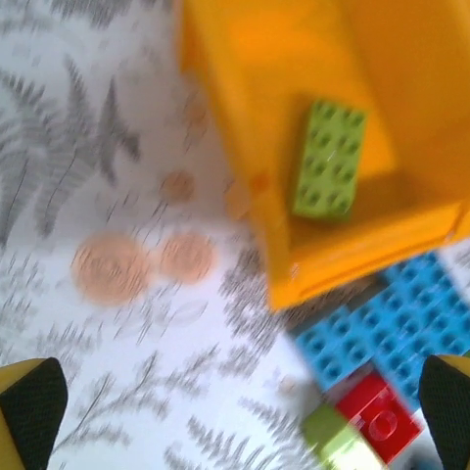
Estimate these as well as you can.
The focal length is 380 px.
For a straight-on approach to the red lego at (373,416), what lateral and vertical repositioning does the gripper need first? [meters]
0.071 m to the right, 0.100 m down
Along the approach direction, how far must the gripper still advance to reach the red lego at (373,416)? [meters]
0.068 m
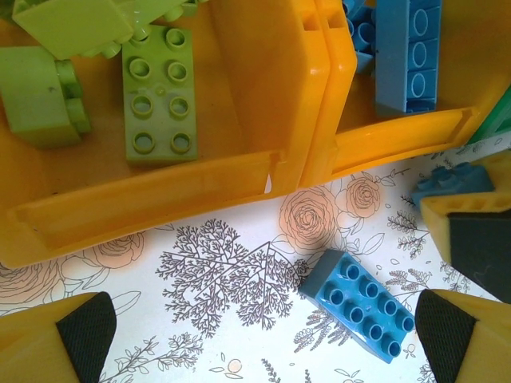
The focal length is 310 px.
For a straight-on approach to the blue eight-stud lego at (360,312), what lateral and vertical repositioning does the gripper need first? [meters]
0.053 m to the right, 0.059 m down
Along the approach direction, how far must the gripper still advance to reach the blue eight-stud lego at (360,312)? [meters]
0.052 m
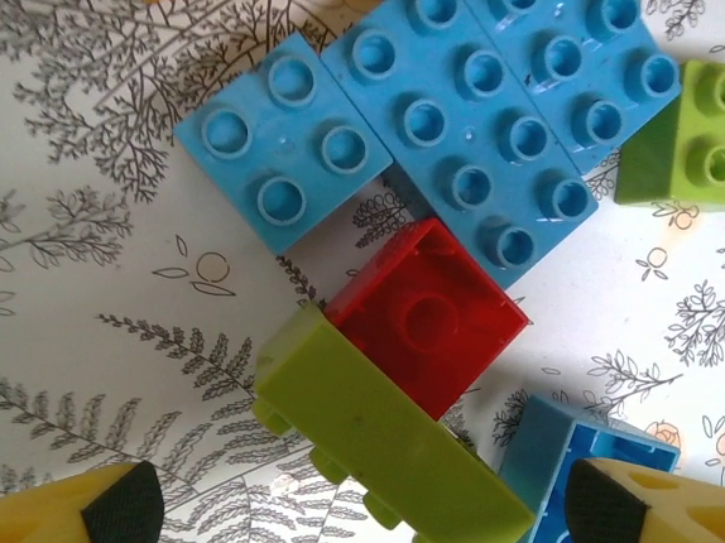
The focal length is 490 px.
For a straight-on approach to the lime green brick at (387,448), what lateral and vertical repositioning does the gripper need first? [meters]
0.005 m to the right, 0.005 m up
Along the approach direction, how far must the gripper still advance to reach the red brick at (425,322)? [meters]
0.024 m
